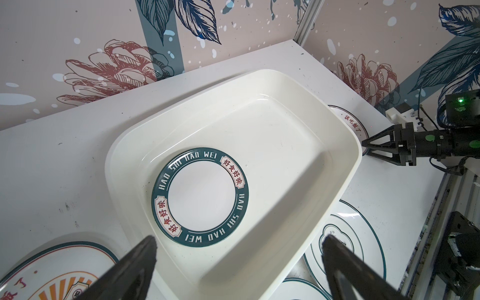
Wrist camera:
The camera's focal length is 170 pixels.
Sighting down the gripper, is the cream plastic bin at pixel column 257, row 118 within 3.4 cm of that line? nope
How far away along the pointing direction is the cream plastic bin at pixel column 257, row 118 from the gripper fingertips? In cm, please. 39.6 cm
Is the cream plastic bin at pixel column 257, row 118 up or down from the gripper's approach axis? down
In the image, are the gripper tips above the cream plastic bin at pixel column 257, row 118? nope
